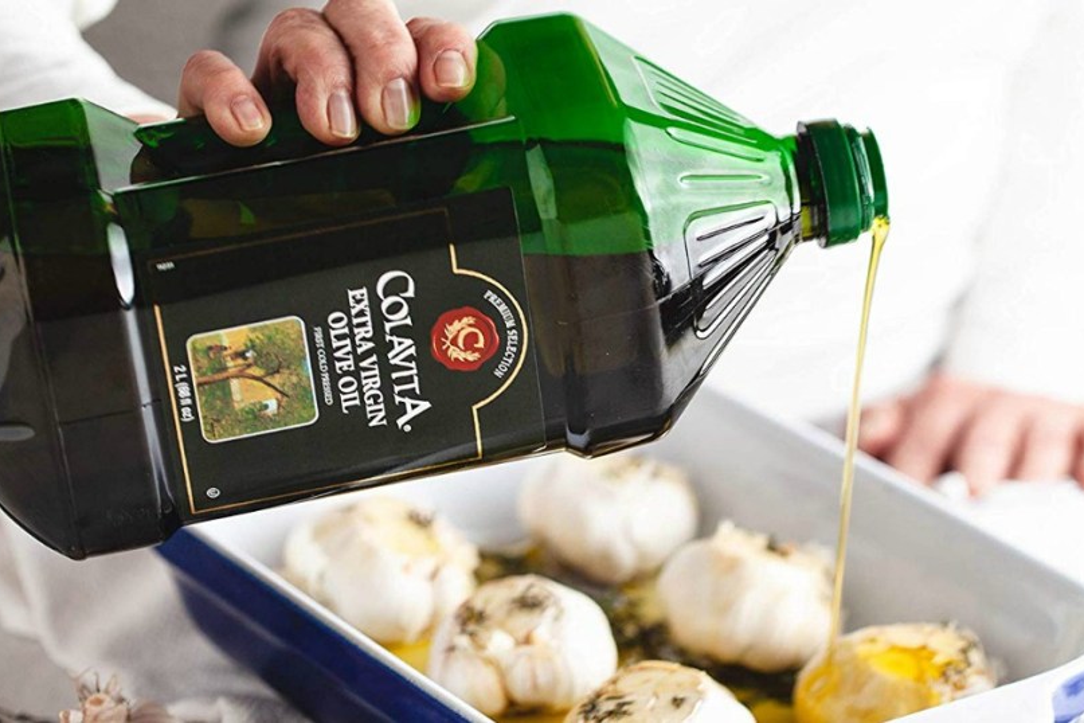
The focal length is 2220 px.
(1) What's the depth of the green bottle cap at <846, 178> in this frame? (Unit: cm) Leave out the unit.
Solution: 68.7
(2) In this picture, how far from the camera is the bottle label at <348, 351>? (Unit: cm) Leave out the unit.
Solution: 64.7
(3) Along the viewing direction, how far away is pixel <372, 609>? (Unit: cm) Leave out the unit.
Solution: 82.4
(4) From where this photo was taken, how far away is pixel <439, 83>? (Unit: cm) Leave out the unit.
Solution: 66.3
